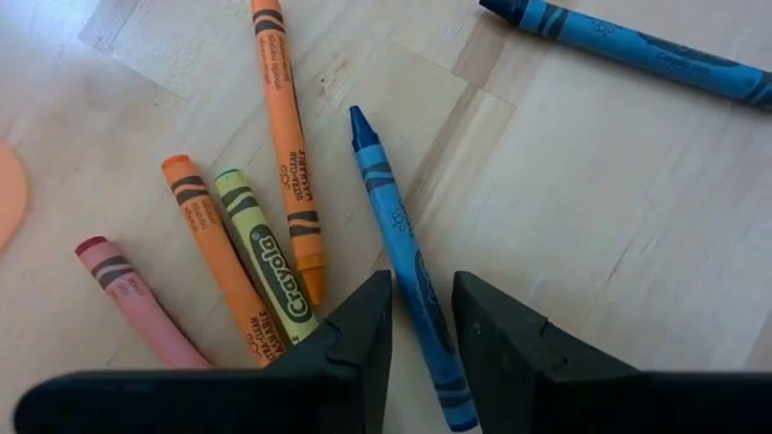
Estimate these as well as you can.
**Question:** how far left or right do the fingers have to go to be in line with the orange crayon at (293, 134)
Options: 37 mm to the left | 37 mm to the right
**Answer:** 37 mm to the left

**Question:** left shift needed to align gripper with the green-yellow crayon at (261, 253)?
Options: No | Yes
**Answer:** Yes

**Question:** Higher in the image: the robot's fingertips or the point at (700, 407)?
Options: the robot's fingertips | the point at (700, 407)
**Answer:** the robot's fingertips

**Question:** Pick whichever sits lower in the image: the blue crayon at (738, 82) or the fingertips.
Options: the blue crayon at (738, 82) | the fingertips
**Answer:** the fingertips

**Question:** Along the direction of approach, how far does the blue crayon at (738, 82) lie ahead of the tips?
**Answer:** 16 mm

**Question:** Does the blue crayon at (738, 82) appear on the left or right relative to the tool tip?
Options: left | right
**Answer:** right

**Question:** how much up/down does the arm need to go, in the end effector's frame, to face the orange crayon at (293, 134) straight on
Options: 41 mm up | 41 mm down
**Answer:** 41 mm up

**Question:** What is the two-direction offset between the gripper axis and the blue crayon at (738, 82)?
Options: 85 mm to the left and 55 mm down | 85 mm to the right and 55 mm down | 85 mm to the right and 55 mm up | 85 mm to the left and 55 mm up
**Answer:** 85 mm to the right and 55 mm up

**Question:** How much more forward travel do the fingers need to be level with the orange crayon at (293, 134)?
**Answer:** 14 mm

